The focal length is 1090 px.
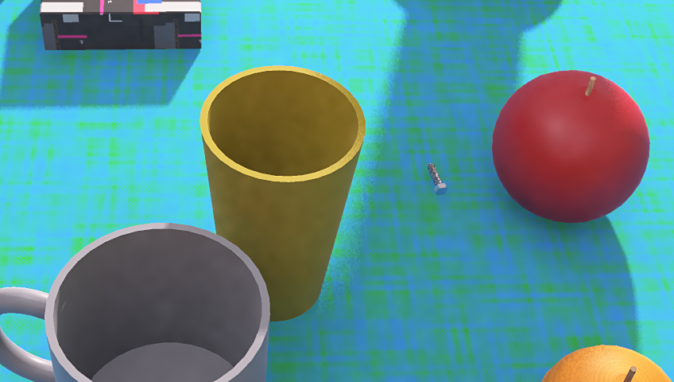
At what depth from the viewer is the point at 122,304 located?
45.6 cm

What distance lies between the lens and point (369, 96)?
24.11 inches

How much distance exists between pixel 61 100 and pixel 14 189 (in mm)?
67

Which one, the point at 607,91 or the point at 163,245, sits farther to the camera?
the point at 607,91

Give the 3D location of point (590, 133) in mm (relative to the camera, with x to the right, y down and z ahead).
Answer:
(119, -27, 510)

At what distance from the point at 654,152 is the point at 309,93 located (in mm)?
232

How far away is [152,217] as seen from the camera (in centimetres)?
54.0

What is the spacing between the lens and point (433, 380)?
49.0 centimetres

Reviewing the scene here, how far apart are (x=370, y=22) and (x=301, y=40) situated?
0.153 feet

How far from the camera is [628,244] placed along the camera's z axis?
1.818 feet

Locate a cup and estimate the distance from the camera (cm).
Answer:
[287,142], 48.8 cm

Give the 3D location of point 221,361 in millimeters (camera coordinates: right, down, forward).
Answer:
(-51, 76, 482)

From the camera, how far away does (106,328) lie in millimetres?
459

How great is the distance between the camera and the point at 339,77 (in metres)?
0.62

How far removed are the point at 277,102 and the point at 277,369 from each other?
0.12 m

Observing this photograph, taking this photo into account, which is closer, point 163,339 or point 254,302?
point 254,302

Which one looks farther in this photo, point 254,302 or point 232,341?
point 232,341

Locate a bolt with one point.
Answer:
(436,180)

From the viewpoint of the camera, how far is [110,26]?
1.993ft
